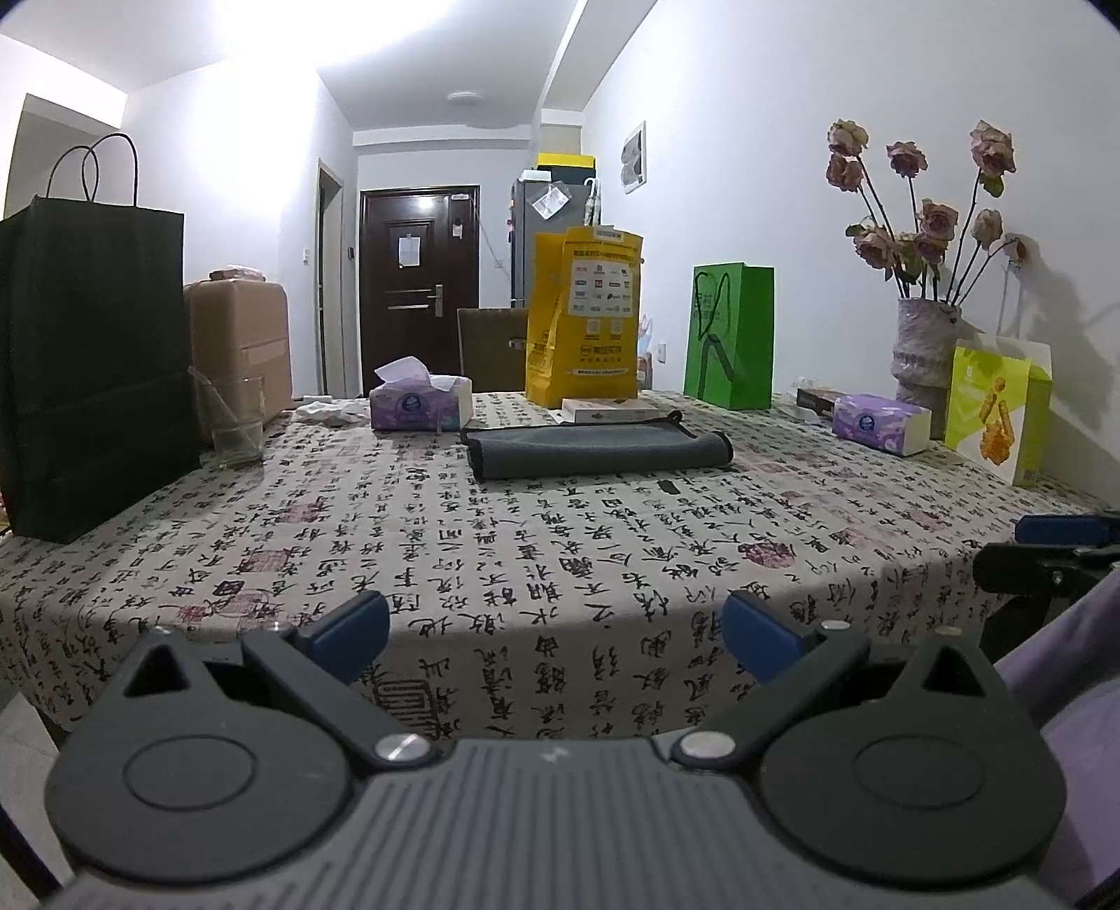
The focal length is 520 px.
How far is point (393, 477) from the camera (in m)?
0.533
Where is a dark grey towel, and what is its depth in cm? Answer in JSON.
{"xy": [598, 454], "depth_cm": 54.3}
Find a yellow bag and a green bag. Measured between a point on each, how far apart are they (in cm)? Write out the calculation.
Yellow bag: pixel (583, 327), depth ≈ 83.6 cm
Green bag: pixel (731, 335), depth ≈ 89.1 cm
Difference across the image ≈ 27.2 cm
Depth difference = 89.1 - 83.6 = 5.5 cm
Distance = √(difference across the image² + depth difference²) = √(27.2² + 5.5²) = 27.8 cm
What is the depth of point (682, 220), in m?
1.974
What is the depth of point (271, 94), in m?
2.266
